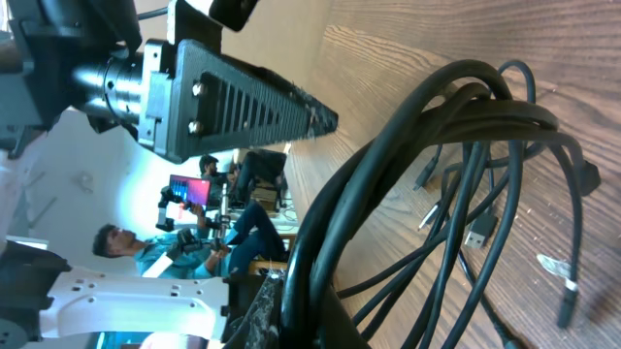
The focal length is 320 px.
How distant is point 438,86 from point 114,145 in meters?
4.261

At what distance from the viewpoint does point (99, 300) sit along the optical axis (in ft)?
1.168

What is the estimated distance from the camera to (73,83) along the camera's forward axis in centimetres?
22.9

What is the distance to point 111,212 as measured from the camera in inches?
154.20

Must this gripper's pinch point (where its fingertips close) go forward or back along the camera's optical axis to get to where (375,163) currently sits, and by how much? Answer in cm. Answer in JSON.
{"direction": "back", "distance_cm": 2.7}

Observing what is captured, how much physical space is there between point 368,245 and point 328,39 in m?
0.540

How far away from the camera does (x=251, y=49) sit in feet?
2.610

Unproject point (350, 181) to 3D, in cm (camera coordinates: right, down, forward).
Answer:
(0.9, 0.2, 6.8)

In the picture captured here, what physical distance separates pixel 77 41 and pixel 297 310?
244mm

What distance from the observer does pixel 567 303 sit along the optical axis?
7.56 inches

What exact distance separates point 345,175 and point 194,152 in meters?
0.132

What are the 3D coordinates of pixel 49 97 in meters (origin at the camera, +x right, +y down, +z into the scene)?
(-0.184, -0.054, 0.222)

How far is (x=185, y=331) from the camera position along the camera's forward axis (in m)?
0.387

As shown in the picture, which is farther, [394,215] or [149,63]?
[394,215]

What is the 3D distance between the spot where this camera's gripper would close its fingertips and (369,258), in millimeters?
338

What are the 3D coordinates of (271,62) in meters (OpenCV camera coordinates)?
(-0.095, -0.286, 0.816)

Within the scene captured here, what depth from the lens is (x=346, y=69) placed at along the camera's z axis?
612 millimetres

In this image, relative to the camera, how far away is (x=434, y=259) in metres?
0.302

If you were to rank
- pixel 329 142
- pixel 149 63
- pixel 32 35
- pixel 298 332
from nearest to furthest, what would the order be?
pixel 298 332 < pixel 149 63 < pixel 32 35 < pixel 329 142

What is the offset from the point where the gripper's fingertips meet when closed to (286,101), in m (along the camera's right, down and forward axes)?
(-0.011, -0.074, 0.076)

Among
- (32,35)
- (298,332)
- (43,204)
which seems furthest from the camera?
(43,204)

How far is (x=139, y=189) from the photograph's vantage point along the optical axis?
3.894 metres

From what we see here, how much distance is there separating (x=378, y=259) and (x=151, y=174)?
4024 mm

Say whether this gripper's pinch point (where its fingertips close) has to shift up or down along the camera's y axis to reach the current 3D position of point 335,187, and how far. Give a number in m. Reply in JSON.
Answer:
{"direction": "up", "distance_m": 0.032}

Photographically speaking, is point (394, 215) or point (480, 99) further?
point (394, 215)

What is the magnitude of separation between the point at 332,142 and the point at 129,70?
0.435 meters

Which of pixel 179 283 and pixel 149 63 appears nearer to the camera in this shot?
pixel 149 63
